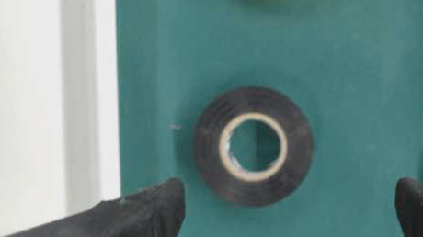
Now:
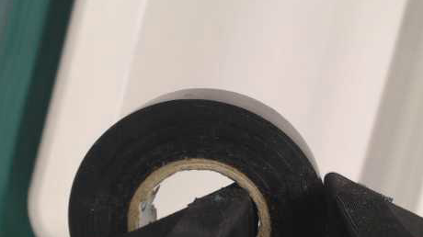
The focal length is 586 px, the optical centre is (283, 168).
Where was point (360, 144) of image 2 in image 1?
[54, 99]
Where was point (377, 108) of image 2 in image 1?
[60, 56]
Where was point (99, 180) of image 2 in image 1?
moved
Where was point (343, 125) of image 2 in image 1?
[30, 84]
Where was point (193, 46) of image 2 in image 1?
out of view
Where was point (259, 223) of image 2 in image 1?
moved
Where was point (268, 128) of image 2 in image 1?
moved
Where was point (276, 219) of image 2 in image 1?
moved
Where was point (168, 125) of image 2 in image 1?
moved
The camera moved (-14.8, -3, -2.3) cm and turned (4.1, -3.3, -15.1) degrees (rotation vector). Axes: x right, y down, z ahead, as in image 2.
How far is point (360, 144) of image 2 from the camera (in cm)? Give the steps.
Same point in image 1: (54, 99)
Lens distortion: small
Corrected for the turn = (54, 99) rotated by (-4.1, 3.3, 15.1) degrees = (113, 91)
Shift in x = 113 - 360 = -247 px
Pixels from centre = 113 - 283 = -170 px
Depth = (focal length × move right - pixels from centre × move ahead) / shift = (586 × (-14.8) - (-170) × (-2.3)) / (-247) = (-8672.8 - 391) / (-247) = -9063.8 / (-247) = 36.7 cm
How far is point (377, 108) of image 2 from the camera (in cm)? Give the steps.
Same point in image 1: (60, 56)
Lens distortion: small
Corrected for the turn = (60, 56) rotated by (-4.1, 3.3, 15.1) degrees = (130, 52)
Shift in x = 130 - 377 = -247 px
Pixels from centre = 130 - 283 = -153 px
Depth = (focal length × move right - pixels from centre × move ahead) / shift = (586 × (-14.8) - (-153) × (-2.3)) / (-247) = (-8672.8 - 351.9) / (-247) = -9024.7 / (-247) = 36.5 cm
